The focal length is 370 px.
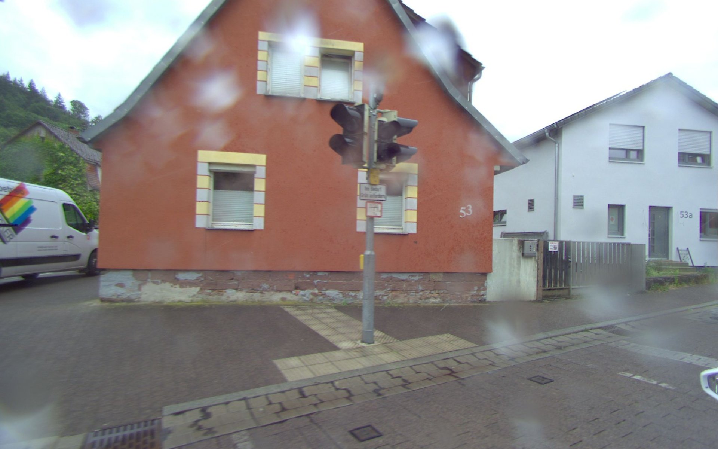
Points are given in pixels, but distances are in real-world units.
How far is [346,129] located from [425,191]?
3.18 metres

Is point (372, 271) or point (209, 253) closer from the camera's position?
point (209, 253)

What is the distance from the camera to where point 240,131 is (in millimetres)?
7012

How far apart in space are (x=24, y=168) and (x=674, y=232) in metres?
41.8

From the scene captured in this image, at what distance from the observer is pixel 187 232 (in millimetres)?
6846

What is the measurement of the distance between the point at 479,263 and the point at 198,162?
5.93 meters

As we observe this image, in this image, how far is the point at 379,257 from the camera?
24.4 feet

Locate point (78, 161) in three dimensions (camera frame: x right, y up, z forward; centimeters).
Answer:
(-2240, 497, 2912)

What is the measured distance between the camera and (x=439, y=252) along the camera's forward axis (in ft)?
25.1

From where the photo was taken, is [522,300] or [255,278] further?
[522,300]

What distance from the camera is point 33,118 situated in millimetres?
28891

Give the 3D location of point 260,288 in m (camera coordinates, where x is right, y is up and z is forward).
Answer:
(-1.94, -1.13, 7.08)

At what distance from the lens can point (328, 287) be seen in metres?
7.26

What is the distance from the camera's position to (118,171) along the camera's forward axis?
666 centimetres

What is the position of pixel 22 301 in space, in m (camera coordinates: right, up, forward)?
(-6.09, -1.27, 6.61)

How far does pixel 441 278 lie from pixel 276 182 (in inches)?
151

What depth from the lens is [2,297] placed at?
705 cm

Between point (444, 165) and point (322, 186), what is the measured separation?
101 inches

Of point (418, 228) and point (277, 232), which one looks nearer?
point (277, 232)

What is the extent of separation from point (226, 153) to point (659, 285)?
469 inches

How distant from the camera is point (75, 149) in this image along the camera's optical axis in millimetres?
29254
